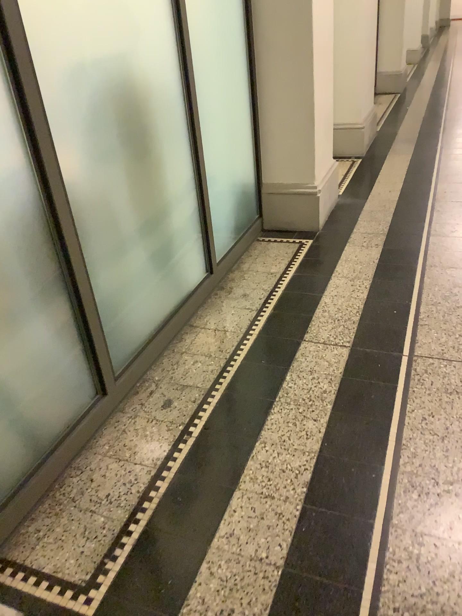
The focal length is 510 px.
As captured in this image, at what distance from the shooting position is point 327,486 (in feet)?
4.95

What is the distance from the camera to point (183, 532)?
1417mm

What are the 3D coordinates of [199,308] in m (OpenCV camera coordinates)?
(-0.15, 0.03, 2.50)

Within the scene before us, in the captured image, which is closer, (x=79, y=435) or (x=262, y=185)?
(x=79, y=435)

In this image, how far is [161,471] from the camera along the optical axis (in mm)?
1609

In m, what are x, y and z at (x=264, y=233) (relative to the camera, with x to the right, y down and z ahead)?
(0.22, -0.43, 3.27)

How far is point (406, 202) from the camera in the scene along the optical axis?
3.51m

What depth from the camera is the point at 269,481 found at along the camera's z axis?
1542 millimetres

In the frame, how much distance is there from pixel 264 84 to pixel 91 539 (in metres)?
2.50

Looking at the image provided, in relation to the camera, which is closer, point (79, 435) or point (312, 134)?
point (79, 435)

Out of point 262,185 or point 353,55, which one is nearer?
point 262,185

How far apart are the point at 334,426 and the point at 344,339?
0.52m

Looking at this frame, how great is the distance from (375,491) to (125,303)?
1.08 m

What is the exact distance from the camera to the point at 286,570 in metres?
1.29

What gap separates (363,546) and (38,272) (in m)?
1.17

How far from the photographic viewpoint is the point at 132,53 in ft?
5.96

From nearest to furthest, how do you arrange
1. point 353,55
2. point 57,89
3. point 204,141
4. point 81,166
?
1. point 57,89
2. point 81,166
3. point 204,141
4. point 353,55

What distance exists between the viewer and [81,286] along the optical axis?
1.65 metres

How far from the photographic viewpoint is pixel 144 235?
202cm

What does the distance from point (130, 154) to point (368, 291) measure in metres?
1.30

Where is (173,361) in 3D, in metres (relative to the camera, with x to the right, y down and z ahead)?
(-0.24, 0.25, 2.14)

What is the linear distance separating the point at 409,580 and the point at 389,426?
0.53 metres

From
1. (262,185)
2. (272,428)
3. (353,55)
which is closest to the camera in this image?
(272,428)
